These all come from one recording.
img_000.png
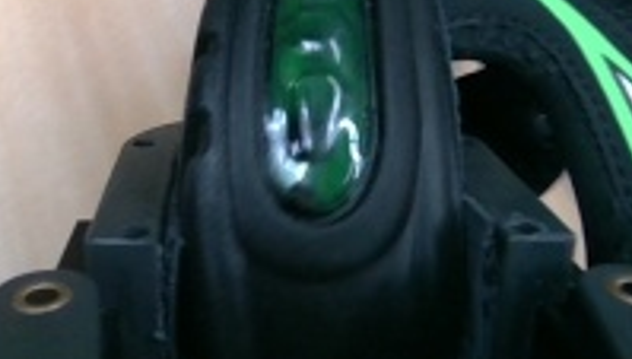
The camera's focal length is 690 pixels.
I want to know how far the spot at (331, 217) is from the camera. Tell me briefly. Roughly 2.9in from the viewpoint.
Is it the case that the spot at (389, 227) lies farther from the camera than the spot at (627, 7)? No
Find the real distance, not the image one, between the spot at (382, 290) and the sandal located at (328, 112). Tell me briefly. About 0.8in, straight-line.
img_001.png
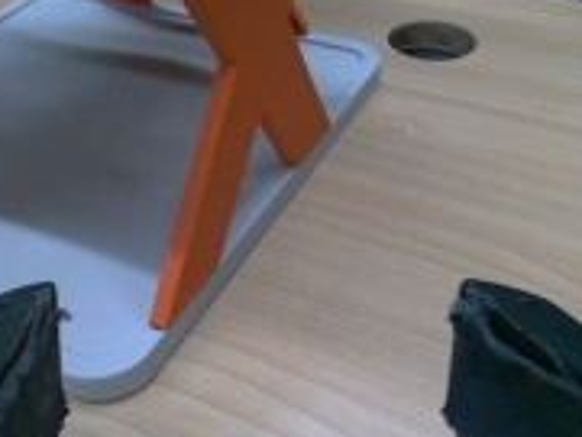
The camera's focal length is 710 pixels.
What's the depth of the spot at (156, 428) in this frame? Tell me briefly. I'd say 8.8in.
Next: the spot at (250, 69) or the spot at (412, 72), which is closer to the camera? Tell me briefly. That's the spot at (250, 69).
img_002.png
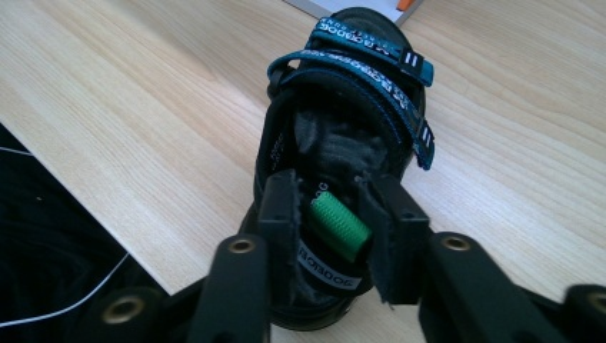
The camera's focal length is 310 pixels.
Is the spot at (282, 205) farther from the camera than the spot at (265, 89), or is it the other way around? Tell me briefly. the spot at (265, 89)
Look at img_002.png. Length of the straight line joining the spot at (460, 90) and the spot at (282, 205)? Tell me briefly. Approximately 7.6in.
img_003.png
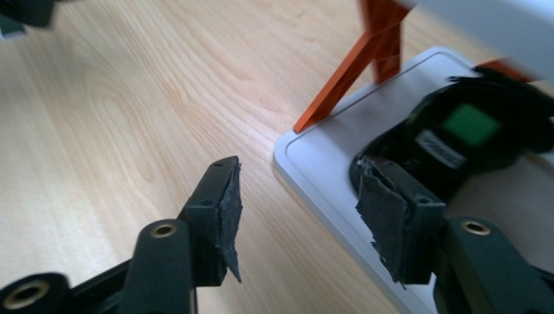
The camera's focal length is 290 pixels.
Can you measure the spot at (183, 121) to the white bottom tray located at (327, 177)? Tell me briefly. Around 5.3in, point to point.
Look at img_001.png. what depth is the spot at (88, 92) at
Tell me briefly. About 14.5in from the camera.
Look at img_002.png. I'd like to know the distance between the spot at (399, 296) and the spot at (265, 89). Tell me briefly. Looks like 7.1in.
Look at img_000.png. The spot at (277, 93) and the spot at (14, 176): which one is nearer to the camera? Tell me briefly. The spot at (277, 93) is closer.
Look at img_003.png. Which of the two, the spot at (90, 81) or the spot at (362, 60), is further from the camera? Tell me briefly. Looks like the spot at (90, 81).
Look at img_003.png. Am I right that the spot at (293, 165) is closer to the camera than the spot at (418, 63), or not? Yes
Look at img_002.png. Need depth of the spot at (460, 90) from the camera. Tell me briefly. I'd say 8.6in.
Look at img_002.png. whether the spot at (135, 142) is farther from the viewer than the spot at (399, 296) Yes
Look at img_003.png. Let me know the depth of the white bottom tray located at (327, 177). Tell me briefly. It's roughly 8.9in from the lens.
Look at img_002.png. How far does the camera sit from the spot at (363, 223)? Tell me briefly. Looks like 3.6in.
